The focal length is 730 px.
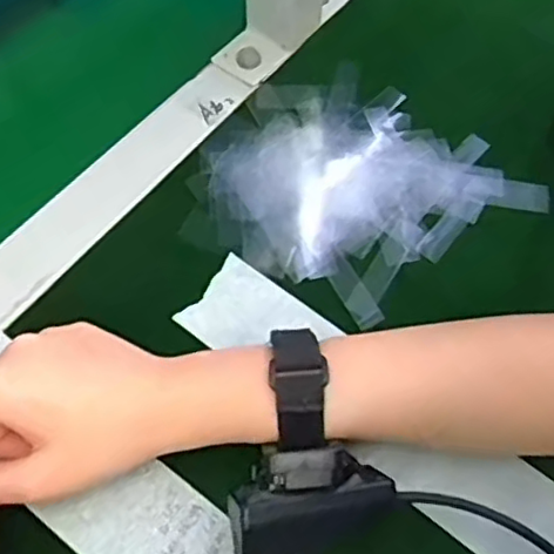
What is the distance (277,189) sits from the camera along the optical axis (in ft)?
1.507

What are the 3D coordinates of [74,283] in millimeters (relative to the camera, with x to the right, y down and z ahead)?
(-115, 2, 433)

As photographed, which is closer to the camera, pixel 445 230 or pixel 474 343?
pixel 474 343

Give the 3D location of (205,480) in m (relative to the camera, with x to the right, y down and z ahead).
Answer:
(-0.034, 0.097, 0.381)

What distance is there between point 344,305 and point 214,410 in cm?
10.9

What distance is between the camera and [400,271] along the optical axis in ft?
1.437

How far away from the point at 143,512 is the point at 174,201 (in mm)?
177

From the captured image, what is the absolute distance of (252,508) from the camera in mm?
330

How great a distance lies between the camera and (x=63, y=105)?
2.680 ft

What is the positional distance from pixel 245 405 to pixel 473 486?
123 mm

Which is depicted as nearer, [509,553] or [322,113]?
[509,553]

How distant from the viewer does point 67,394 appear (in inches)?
13.79

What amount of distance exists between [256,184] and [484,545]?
236 millimetres

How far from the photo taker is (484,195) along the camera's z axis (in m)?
0.462

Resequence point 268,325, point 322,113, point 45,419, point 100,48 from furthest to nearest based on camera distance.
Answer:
point 100,48 → point 322,113 → point 268,325 → point 45,419

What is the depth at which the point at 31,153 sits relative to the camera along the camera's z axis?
0.839 meters

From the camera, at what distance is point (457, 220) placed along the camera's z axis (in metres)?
0.454

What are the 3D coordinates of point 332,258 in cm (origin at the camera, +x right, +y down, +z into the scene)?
(3.4, -1.2, 43.8)

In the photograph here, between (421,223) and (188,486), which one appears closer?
(188,486)

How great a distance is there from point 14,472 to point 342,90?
0.304 m

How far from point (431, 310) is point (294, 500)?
0.494 ft

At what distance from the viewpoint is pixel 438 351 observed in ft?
1.217

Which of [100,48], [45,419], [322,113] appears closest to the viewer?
[45,419]
